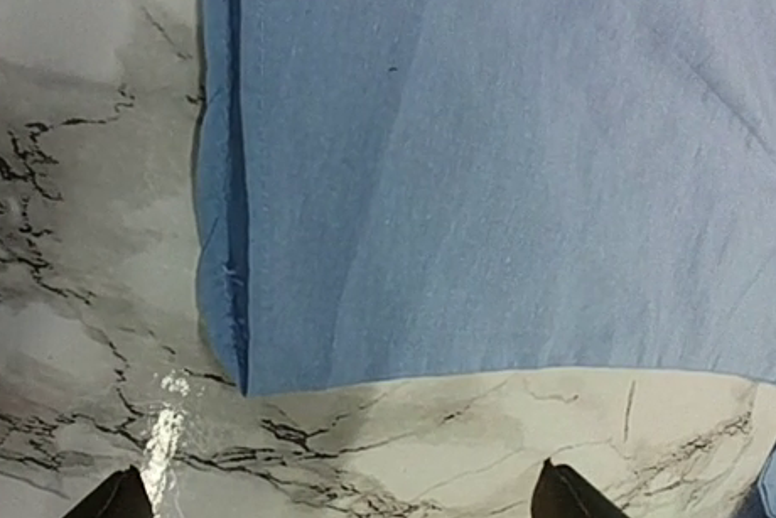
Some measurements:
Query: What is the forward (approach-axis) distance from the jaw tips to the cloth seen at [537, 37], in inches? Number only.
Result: 3.4
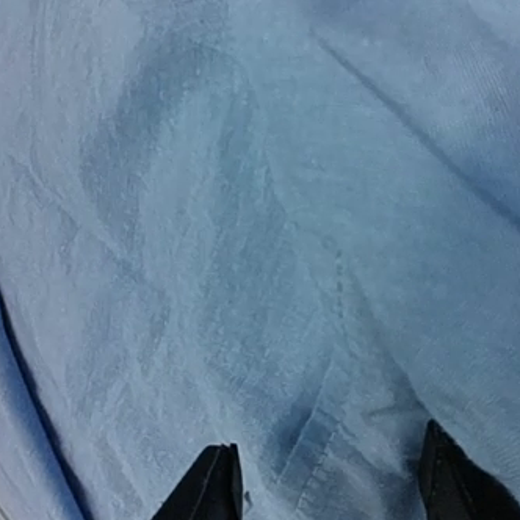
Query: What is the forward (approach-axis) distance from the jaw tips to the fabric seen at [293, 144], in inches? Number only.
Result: 1.3
